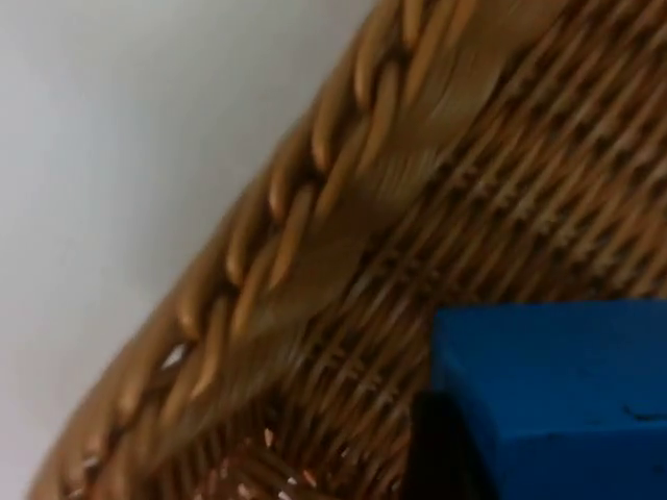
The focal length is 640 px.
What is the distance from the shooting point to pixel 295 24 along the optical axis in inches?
6.22

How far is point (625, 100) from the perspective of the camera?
5.71 inches

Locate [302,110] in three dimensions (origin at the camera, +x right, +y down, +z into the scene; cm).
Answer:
(-0.9, -3.8, 16.1)

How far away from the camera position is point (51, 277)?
17.3 cm

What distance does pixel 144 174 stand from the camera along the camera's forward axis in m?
0.167

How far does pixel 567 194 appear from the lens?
149 millimetres

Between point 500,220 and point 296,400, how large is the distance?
0.220 ft

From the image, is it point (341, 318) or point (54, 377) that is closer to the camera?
point (341, 318)

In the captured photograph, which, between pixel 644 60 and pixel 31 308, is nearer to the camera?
pixel 644 60

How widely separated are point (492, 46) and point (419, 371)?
0.076 m

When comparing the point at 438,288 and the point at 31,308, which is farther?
the point at 31,308

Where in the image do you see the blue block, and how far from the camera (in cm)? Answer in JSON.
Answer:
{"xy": [553, 397], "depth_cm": 10.1}

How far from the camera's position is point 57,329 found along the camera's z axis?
0.176 m

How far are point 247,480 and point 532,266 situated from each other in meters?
0.086

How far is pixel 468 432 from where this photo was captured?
0.347 feet

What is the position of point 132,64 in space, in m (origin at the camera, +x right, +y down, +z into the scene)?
(-0.051, -0.050, 0.162)

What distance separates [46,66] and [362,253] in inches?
3.68

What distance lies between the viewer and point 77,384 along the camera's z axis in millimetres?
178
